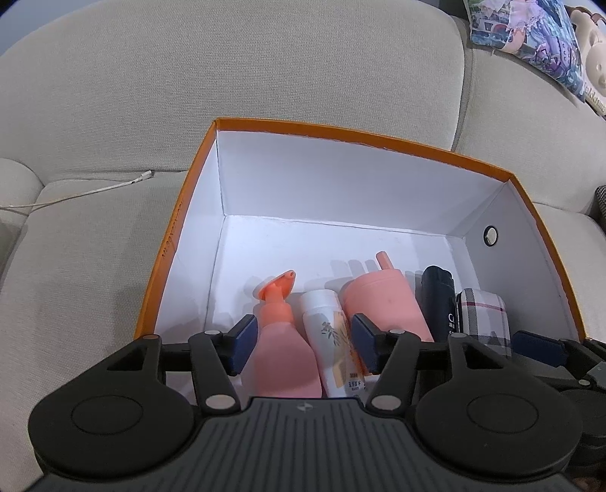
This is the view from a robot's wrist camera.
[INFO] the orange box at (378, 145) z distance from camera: 21.1 centimeters.
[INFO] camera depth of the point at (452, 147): 39.2 centimeters.
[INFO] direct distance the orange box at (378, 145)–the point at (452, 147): 27.0 centimeters.
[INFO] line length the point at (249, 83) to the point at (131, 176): 21.3 centimeters.
